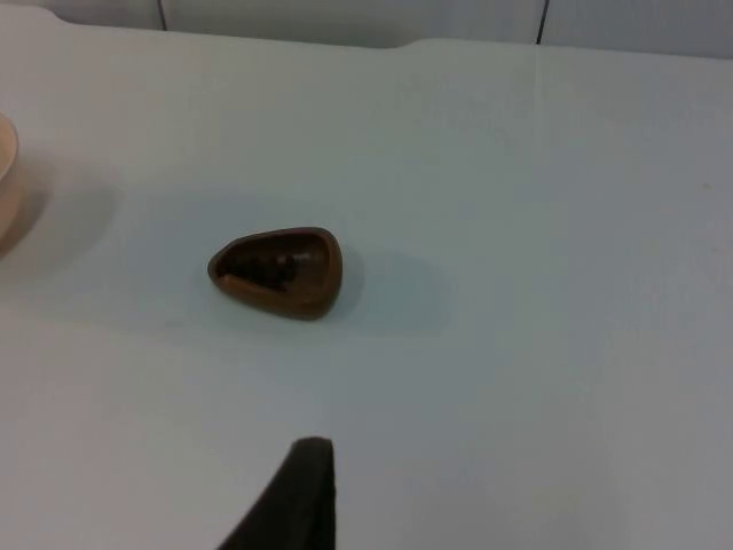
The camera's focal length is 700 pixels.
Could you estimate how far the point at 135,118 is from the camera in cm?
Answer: Roughly 63.7 cm.
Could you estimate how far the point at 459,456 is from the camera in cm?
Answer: Roughly 42.2 cm.
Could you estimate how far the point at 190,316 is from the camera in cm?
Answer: Roughly 48.9 cm.
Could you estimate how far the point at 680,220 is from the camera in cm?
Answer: Roughly 56.0 cm.
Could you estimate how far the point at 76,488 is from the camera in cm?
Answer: Roughly 40.6 cm.
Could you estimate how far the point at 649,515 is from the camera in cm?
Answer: Roughly 40.0 cm.
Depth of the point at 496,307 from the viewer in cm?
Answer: Somewhere near 49.9 cm.
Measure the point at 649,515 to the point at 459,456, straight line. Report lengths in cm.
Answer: Around 11.0 cm.
